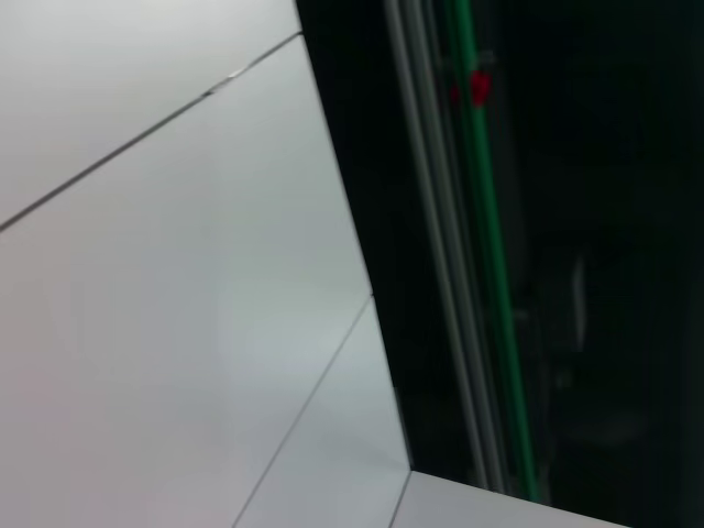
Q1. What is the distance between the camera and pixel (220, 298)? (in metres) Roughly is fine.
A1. 0.74

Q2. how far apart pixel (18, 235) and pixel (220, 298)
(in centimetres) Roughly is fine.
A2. 26

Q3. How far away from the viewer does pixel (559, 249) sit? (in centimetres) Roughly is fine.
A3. 291

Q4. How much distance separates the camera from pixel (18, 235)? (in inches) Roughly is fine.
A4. 20

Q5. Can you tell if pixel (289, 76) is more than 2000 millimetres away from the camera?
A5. no

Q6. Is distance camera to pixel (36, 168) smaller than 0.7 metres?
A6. yes

